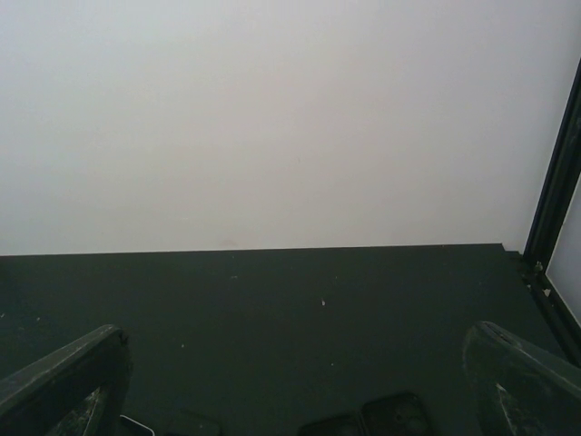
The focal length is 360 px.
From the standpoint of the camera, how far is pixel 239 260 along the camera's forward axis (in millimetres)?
691

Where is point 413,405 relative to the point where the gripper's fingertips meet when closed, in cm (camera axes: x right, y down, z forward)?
(14.6, 18.5, 31.8)

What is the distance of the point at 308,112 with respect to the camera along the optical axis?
1.799ft

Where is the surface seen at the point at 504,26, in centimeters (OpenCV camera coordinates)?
(28.3, -25.1, 45.8)

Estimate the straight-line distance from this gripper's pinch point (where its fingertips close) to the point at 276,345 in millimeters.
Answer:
446

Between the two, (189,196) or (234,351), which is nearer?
(234,351)

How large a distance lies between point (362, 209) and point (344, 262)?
0.332 ft

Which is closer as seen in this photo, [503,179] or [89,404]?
[89,404]

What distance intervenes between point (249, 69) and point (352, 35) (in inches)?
6.10

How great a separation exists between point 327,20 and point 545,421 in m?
0.52

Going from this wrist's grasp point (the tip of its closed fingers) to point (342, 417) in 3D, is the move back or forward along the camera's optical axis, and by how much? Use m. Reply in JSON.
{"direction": "forward", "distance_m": 0.322}

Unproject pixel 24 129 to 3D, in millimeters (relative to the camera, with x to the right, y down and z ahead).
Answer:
(-479, -163, 640)

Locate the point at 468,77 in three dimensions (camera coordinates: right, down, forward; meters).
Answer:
(0.255, -0.198, 0.492)

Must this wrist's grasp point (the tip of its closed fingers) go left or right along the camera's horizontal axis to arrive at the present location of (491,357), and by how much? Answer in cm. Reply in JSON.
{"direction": "right", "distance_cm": 4.5}

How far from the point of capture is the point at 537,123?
0.51m

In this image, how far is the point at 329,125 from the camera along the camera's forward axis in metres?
0.56

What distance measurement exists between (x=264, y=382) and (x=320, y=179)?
328 mm

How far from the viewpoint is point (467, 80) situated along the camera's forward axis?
1.623ft

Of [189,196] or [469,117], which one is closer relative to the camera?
[469,117]

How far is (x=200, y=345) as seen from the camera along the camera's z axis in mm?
535

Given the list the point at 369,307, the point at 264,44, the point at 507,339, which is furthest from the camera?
the point at 369,307

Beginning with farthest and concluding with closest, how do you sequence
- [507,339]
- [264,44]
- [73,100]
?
1. [73,100]
2. [264,44]
3. [507,339]

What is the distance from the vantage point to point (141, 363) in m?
0.52

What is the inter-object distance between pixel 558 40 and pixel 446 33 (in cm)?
14.3

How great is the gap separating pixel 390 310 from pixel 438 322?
69 mm

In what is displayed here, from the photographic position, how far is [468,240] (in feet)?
2.07

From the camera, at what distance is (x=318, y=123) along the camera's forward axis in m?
0.56
